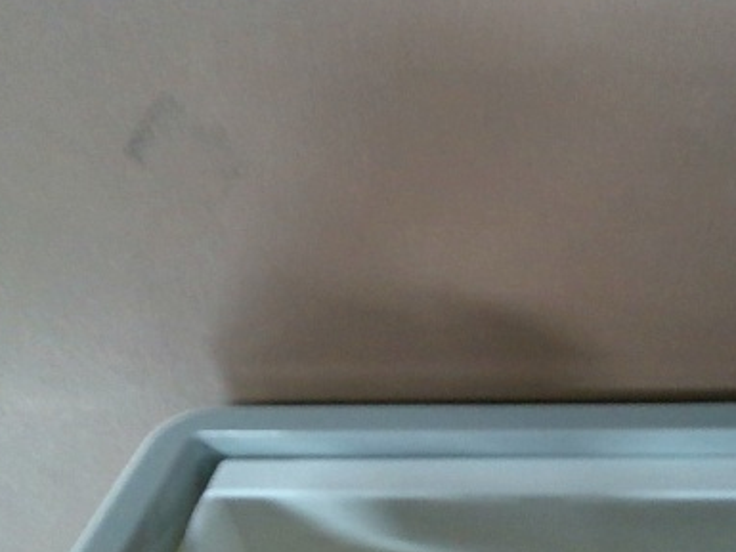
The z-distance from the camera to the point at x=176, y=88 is 167 mm.
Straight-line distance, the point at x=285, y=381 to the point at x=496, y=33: 107 mm.
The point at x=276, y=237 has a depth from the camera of 182 mm.
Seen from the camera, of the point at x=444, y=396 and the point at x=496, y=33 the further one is the point at x=444, y=396.
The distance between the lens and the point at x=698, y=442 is 168 mm.
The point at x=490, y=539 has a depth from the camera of 182 mm.
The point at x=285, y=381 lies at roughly 205 mm from the camera.
